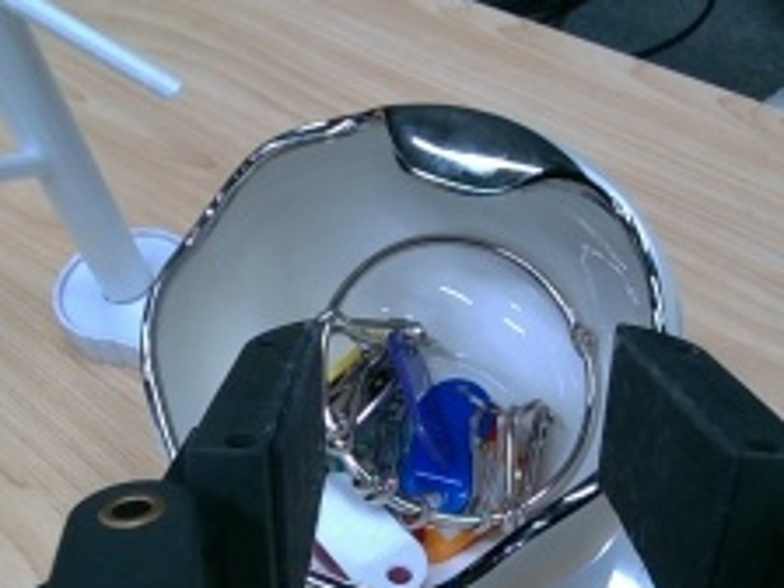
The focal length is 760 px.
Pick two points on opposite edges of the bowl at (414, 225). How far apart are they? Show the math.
Real size ≈ 13.5 cm
Edges: (241, 163), (608, 548)
Apparent size = sqrt((608 - 241)^2 + (548 - 163)^2) = 532 px
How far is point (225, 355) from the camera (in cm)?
21.8
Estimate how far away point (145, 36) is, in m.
0.43
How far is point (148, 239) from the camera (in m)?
0.32
